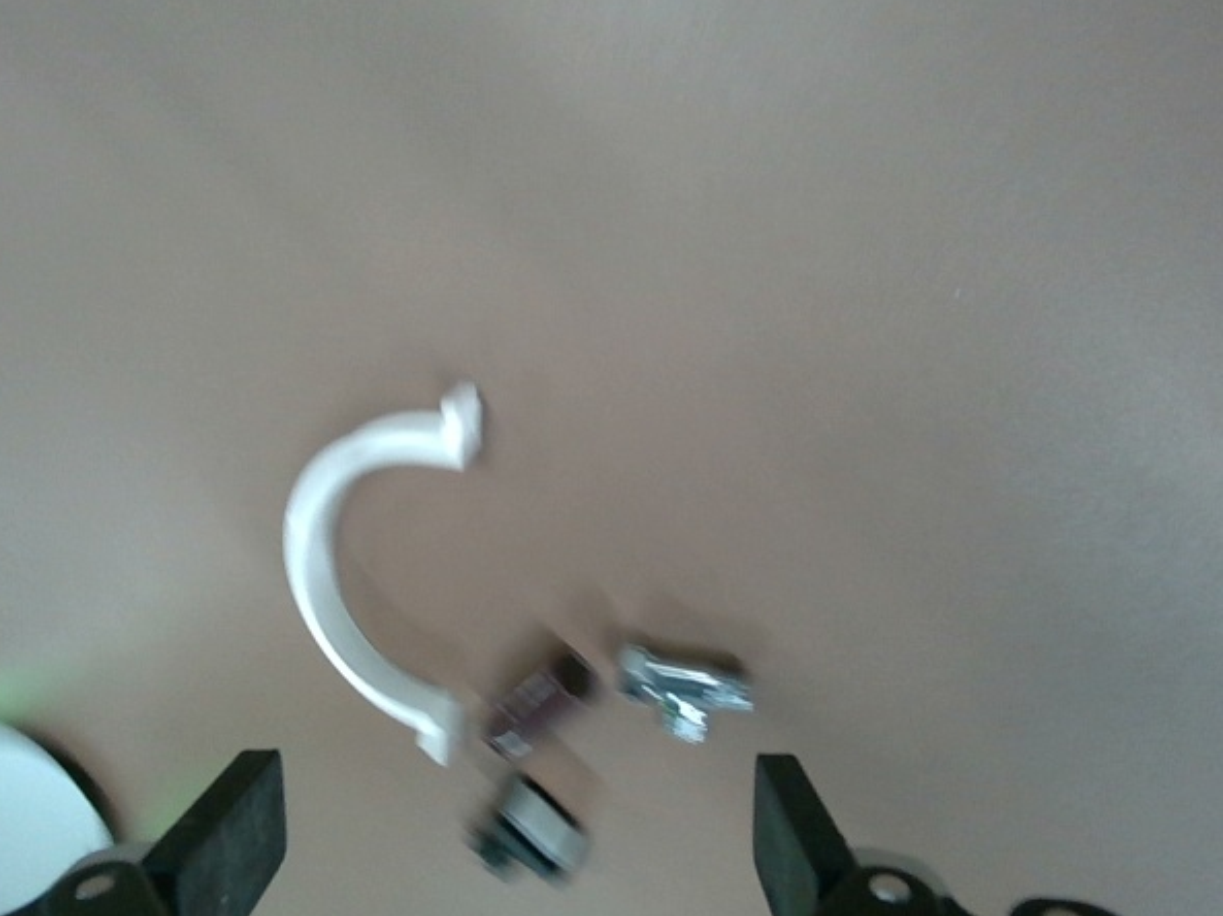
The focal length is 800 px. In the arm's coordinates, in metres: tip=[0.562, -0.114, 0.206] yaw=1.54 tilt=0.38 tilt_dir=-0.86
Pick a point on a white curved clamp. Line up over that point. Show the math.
White curved clamp: at (442, 436)
Where the gripper would land: (679, 484)
Error right in the picture: about -0.107 m
Error up in the picture: about 0.018 m
Picture right, in the arm's axes = (cos(yaw), sin(yaw)) = (cos(1.54), sin(1.54)) = (0.031, 1.000)
Picture up, in the arm's axes = (-sin(yaw), cos(yaw)) = (-1.000, 0.031)
Move = error right * picture right + error up * picture up = -0.107 * (0.031, 1.000) + 0.018 * (-1.000, 0.031) = (-0.021, -0.106) m
Goal = tip + move = (0.562, -0.114) + (-0.021, -0.106) = (0.541, -0.220) m
Distance to move = sqrt((-0.021)^2 + (-0.106)^2) = 0.108 m
Lined up before moving (within 0.02 m)? 0.108 >= 0.02, so no
